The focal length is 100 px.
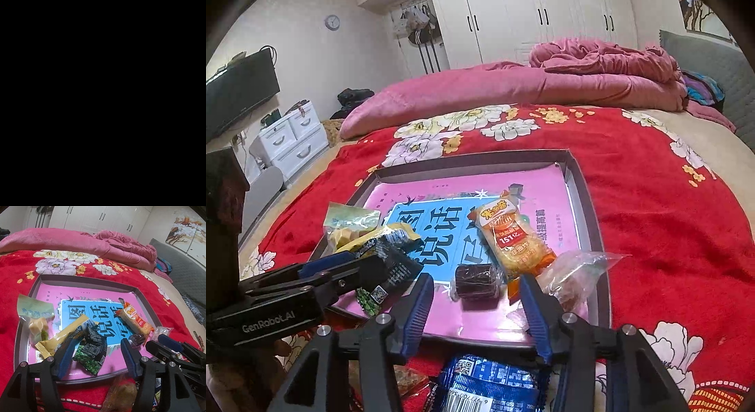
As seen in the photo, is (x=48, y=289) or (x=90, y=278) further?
(x=90, y=278)

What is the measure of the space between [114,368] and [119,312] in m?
0.12

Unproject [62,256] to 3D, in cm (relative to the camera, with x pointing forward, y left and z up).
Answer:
(35.7, 17.5, 23.4)

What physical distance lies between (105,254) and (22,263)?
47.3 cm

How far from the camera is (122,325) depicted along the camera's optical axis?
0.704 ft

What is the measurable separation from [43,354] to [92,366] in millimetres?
71

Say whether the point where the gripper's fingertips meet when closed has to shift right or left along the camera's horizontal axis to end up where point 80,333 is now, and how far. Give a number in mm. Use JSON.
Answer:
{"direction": "left", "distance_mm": 29}

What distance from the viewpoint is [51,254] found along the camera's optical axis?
341 mm

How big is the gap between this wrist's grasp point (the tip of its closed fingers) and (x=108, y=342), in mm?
50

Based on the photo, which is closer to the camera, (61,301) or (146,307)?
(61,301)

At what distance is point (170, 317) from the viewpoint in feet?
1.01

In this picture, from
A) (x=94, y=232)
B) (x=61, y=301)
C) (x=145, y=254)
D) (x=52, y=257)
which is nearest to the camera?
(x=61, y=301)

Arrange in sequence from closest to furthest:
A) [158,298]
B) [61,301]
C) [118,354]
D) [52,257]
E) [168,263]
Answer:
[118,354] < [61,301] < [52,257] < [158,298] < [168,263]

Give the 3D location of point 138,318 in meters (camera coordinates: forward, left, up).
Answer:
(0.214, -0.081, -0.020)

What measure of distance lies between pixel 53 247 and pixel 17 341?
49.2 cm

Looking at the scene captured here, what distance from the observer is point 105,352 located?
0.14 m

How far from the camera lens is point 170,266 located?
1.23m

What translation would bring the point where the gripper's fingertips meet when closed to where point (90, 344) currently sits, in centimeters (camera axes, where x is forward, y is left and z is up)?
(0.6, 1.2, -1.0)

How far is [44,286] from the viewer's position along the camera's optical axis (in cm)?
20.4

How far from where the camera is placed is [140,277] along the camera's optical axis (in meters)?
0.46

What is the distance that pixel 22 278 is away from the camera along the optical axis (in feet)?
0.64

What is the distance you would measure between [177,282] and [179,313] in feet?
3.97

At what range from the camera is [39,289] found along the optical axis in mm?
191

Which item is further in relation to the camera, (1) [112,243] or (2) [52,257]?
(1) [112,243]

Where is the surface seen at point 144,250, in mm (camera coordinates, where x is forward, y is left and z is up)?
(754, -397, 569)

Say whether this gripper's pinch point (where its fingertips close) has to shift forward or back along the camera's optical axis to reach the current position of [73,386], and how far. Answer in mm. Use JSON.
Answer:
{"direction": "back", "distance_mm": 28}

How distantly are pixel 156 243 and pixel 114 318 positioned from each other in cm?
222.0
